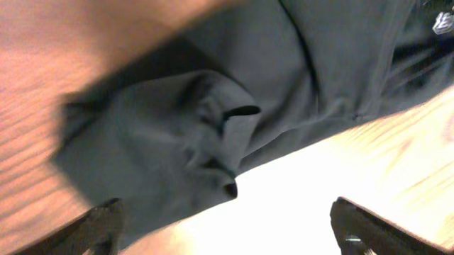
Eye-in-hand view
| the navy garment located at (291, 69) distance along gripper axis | 0.170 m |
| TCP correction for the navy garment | 0.065 m right, then 0.022 m up |
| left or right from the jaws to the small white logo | Right |
